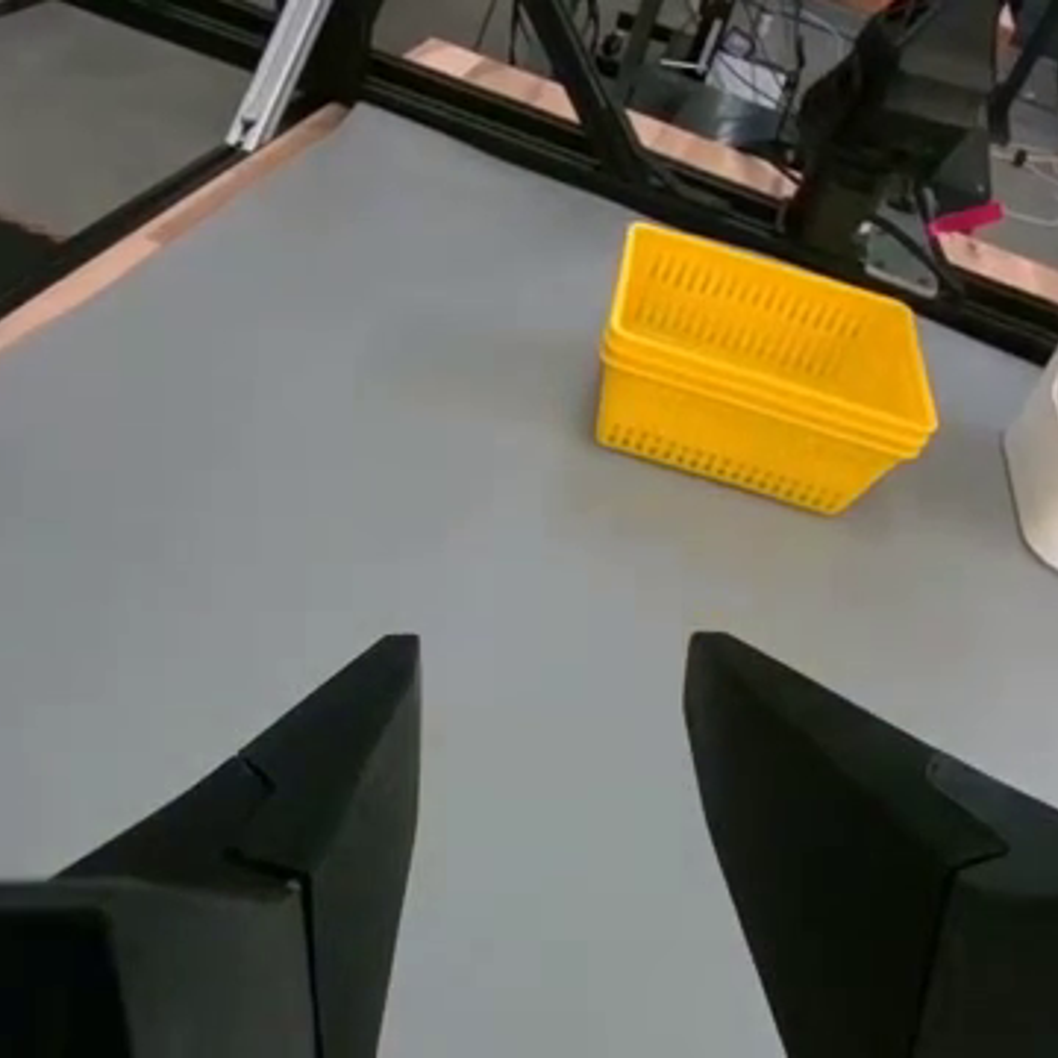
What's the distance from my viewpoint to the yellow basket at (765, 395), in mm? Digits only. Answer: 417
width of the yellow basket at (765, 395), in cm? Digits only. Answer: 14.8
